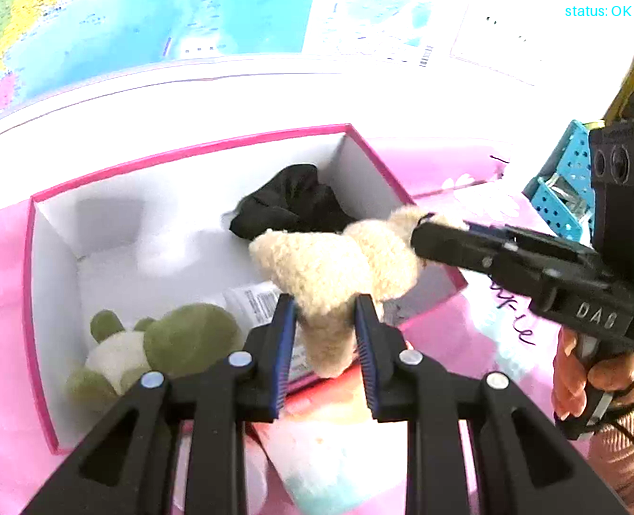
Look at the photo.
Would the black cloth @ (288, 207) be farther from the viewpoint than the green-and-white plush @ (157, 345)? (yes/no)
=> yes
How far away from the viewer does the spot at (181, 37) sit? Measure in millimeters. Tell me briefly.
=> 146mm from the camera.
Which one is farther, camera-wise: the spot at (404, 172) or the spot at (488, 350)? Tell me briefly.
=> The spot at (404, 172) sits farther back.
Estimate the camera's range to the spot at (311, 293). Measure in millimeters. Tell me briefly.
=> I'd estimate 106mm.
